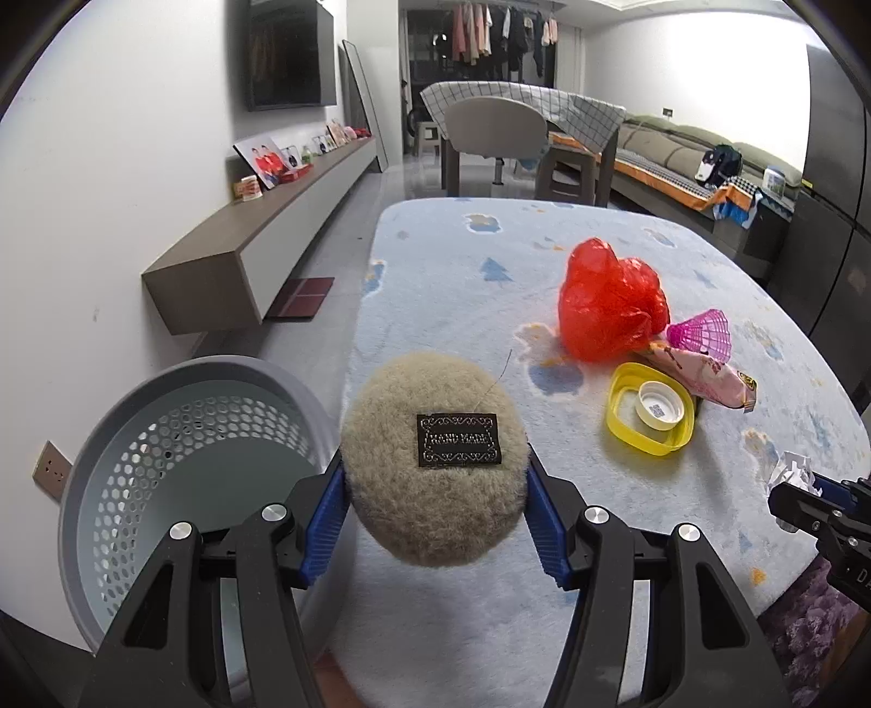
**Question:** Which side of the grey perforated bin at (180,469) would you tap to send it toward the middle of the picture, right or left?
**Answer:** Left

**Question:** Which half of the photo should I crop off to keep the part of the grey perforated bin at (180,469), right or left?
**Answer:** Right

